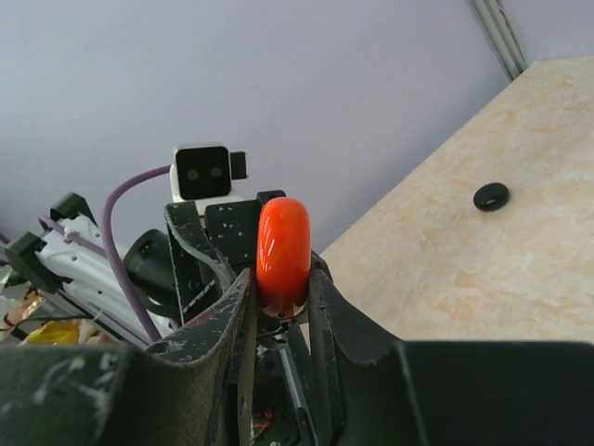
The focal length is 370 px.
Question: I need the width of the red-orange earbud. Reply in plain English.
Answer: 2.0 cm, roughly.

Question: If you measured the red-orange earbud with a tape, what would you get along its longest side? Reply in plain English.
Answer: Somewhere around 4.7 cm.

